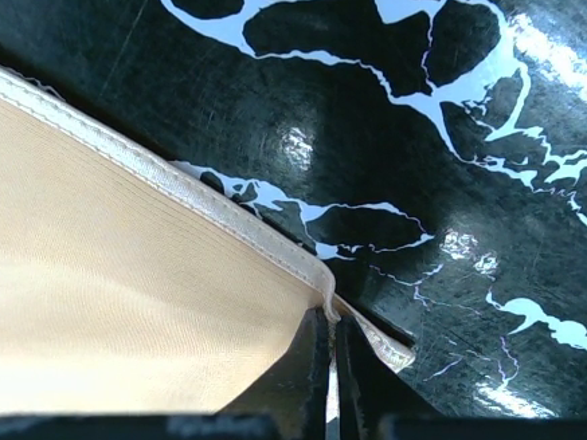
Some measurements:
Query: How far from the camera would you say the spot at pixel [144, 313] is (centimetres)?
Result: Close to 16.7 cm.
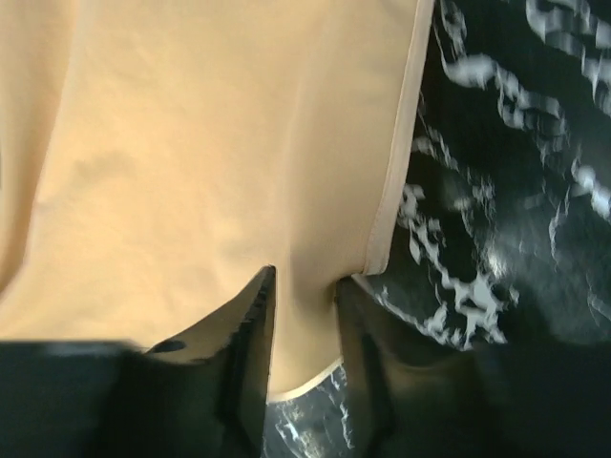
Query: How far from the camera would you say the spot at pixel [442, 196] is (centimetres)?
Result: Close to 26.4 cm.
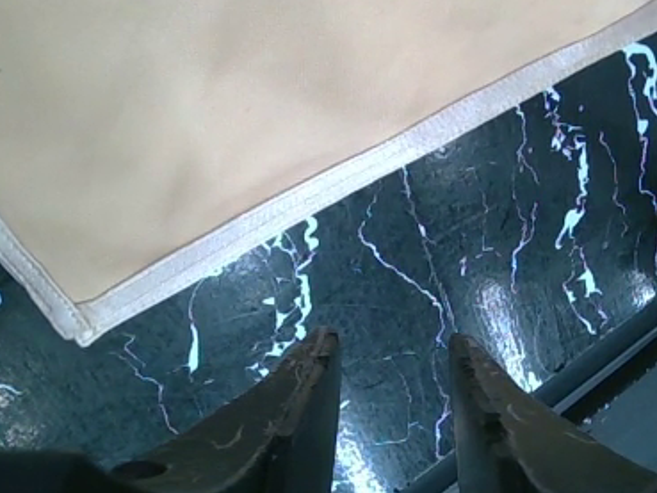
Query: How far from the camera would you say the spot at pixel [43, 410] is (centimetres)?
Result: Close to 23.8 cm.
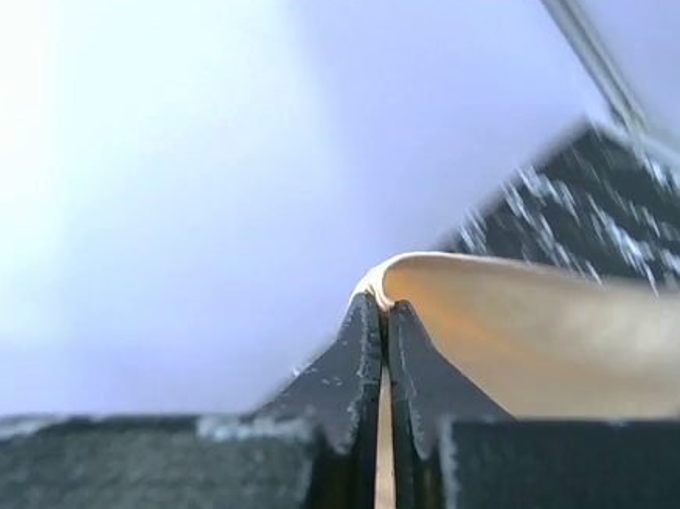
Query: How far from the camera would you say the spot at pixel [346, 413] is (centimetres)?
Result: Close to 8.1 cm.
